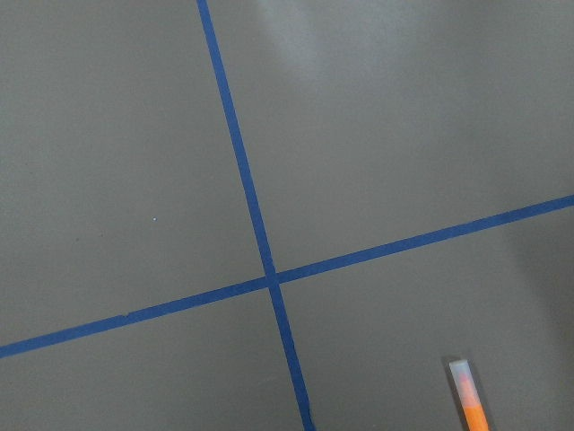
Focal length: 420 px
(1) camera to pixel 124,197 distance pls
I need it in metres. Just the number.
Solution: 0.396
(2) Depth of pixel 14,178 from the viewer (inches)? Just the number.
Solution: 15.7
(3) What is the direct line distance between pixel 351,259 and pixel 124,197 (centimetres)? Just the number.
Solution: 22.1
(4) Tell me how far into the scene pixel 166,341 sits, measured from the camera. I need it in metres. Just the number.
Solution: 0.370
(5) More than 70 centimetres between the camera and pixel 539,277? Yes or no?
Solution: no
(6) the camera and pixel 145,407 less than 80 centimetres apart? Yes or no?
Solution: yes
